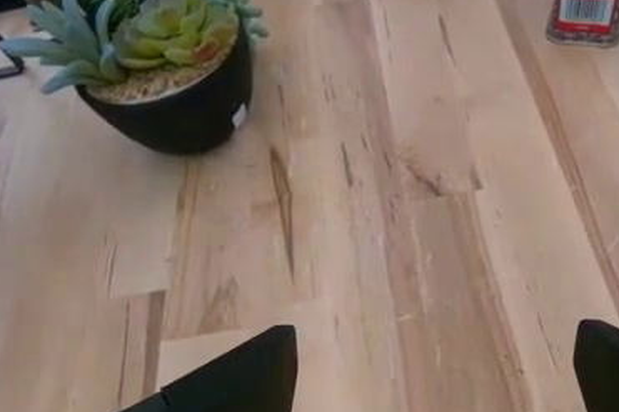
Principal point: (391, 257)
**Locate the potted plant relative to the gripper fingertips. Express the answer as x, y, z in inches on the camera axes x right, y down, z forward.**
(-5.4, -5.1, 6.7)

